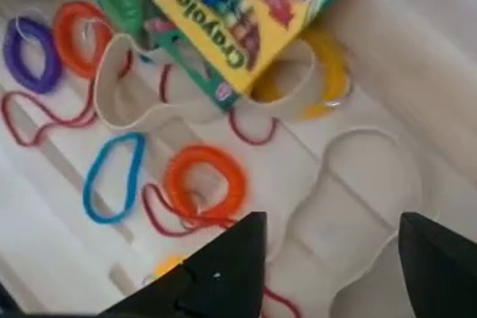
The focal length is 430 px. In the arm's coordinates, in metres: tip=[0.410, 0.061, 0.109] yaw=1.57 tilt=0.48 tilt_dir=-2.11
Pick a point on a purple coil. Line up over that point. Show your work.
Purple coil: pixel (40, 86)
Going straight down, the gripper lands at: (410, 166)
Gap right in the picture ≈ -0.256 m
Gap up in the picture ≈ 0.043 m
Picture right, in the arm's axes = (cos(yaw), sin(yaw)) = (cos(1.57), sin(1.57)) = (0.001, 1.000)
Picture up, in the arm's axes = (-sin(yaw), cos(yaw)) = (-1.000, 0.001)
Move = gap right × picture right + gap up × picture up = -0.256 × (0.001, 1.000) + 0.043 × (-1.000, 0.001) = (-0.043, -0.256) m
New position = tip + move = (0.410, 0.061) + (-0.043, -0.256) = (0.367, -0.195) m
Distance to move = √((-0.043)² + (-0.256)²) = 0.260 m
Already lined up (within 0.02 m)? 0.260 ≥ 0.02, so no
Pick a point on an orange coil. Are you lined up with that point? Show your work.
Orange coil: pixel (197, 154)
Going straight down, the gripper lands at: (410, 166)
Gap right in the picture ≈ -0.125 m
Gap up in the picture ≈ 0.001 m
Picture right, in the arm's axes = (cos(yaw), sin(yaw)) = (cos(1.57), sin(1.57)) = (0.001, 1.000)
Picture up, in the arm's axes = (-sin(yaw), cos(yaw)) = (-1.000, 0.001)
Move = gap right × picture right + gap up × picture up = -0.125 × (0.001, 1.000) + 0.001 × (-1.000, 0.001) = (-0.001, -0.125) m
New position = tip + move = (0.410, 0.061) + (-0.001, -0.125) = (0.409, -0.064) m
Distance to move = √((-0.001)² + (-0.125)²) = 0.125 m
Lined up (within 0.02 m)? 0.125 ≥ 0.02, so no
